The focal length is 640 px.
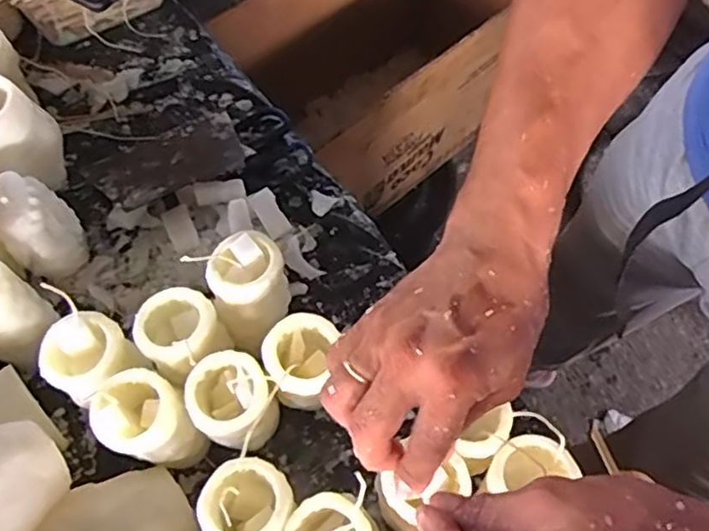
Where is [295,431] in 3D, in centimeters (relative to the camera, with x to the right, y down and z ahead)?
(-4.5, 12.7, 48.4)

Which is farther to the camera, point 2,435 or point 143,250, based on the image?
point 143,250

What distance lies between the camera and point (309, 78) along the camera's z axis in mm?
954

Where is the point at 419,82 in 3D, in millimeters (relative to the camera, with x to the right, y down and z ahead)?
(78, -219, 762)

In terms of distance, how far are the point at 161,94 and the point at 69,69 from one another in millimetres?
100

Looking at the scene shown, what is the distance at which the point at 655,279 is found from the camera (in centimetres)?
65.6

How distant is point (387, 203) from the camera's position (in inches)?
38.84

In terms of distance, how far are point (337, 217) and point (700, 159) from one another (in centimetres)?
28.9

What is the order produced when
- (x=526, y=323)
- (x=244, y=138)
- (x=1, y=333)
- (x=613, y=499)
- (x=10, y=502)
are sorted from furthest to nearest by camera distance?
(x=244, y=138) → (x=1, y=333) → (x=10, y=502) → (x=526, y=323) → (x=613, y=499)

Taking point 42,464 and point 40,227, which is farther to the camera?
point 40,227

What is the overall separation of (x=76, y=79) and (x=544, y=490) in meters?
0.586

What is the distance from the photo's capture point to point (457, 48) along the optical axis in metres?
0.765

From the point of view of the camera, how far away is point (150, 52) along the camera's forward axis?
66.3cm

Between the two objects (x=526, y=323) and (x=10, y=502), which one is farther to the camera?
(x=10, y=502)

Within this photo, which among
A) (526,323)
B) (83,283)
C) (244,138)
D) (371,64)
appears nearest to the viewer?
(526,323)

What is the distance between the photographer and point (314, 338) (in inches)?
16.61

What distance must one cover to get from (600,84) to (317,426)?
1.009ft

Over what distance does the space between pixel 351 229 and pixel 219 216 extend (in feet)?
0.389

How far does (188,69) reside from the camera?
653mm

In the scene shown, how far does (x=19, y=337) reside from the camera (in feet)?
1.512

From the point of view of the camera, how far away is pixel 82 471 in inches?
18.65

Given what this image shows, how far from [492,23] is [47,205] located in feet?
1.863

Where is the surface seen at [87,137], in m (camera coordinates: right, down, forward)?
(-0.256, -0.122, 0.610)
